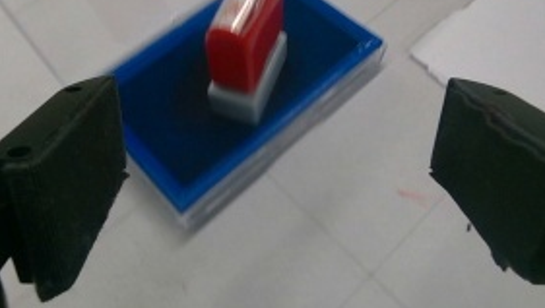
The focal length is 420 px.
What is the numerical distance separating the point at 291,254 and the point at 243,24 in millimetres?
98

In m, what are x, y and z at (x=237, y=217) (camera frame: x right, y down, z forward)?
(-0.016, 0.029, 0.189)

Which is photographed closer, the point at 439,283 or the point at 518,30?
the point at 439,283

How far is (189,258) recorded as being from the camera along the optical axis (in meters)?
0.181

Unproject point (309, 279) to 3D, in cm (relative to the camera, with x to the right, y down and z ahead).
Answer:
(1.5, 5.2, 17.7)

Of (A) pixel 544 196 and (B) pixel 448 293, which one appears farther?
(B) pixel 448 293

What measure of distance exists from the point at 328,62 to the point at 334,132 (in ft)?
0.115

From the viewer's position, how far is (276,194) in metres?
0.194

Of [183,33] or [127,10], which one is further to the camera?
[127,10]

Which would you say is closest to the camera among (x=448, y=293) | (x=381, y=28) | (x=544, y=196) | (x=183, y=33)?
(x=544, y=196)

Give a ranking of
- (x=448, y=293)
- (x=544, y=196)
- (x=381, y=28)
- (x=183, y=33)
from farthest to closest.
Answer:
(x=381, y=28), (x=183, y=33), (x=448, y=293), (x=544, y=196)

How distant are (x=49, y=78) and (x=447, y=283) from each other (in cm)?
22.1

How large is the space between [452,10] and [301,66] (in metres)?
0.103

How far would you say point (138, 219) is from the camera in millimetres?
188

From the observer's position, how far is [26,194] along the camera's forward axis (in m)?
0.067

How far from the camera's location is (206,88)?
203 millimetres

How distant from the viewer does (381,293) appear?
0.572ft

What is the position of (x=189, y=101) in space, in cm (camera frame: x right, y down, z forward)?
(-4.0, -2.5, 20.0)

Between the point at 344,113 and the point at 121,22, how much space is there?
0.140m

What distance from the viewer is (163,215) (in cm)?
18.9

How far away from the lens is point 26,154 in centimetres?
7.0

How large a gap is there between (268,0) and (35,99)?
5.42 inches

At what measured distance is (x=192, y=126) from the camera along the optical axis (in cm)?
19.4
